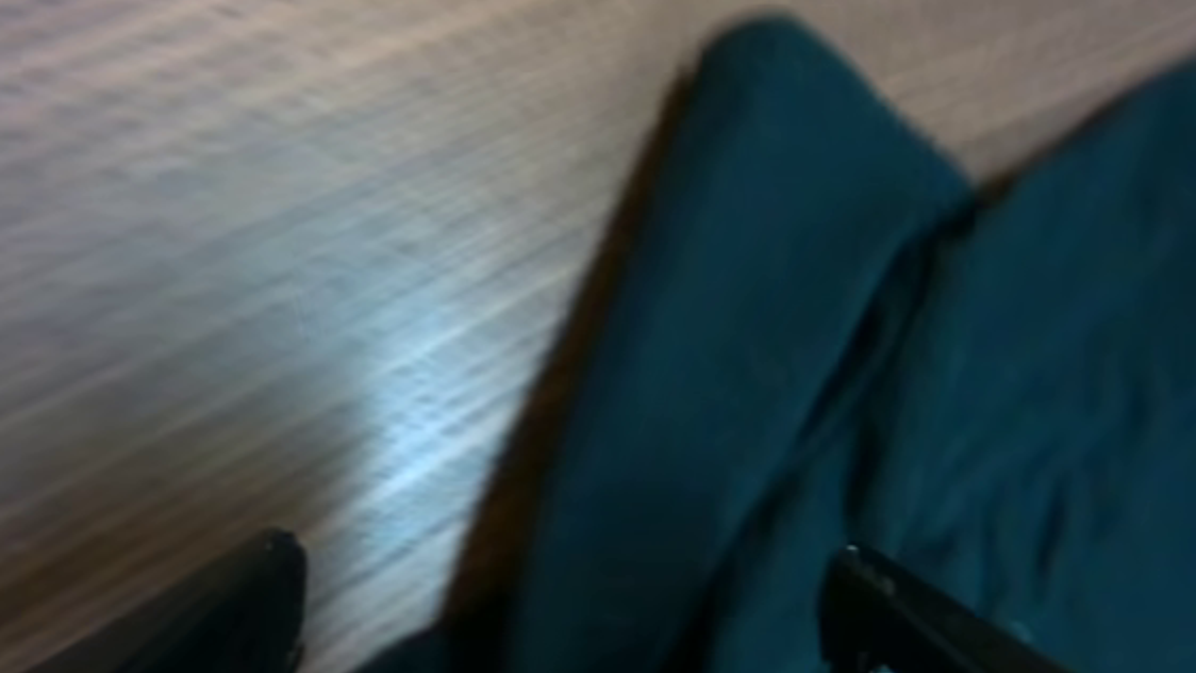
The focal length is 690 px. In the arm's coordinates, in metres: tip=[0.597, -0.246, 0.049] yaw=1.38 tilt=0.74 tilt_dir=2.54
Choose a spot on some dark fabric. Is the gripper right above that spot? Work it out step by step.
Dark fabric: at (918, 373)
Going straight down, the gripper lands at: (477, 534)
Error right in the picture ≈ 0.091 m
Error up in the picture ≈ 0.034 m
Picture right, in the arm's axes = (cos(yaw), sin(yaw)) = (cos(1.38), sin(1.38)) = (0.190, 0.982)
Picture up, in the arm's axes = (-sin(yaw), cos(yaw)) = (-0.982, 0.190)
Move = error right × picture right + error up × picture up = 0.091 × (0.190, 0.982) + 0.034 × (-0.982, 0.190) = (-0.016, 0.096) m
Goal = tip + move = (0.597, -0.246) + (-0.016, 0.096) = (0.581, -0.150) m
Length of the move = √((-0.016)² + 0.096²) = 0.097 m
Lined up (within 0.02 m)? 0.097 ≥ 0.02, so no
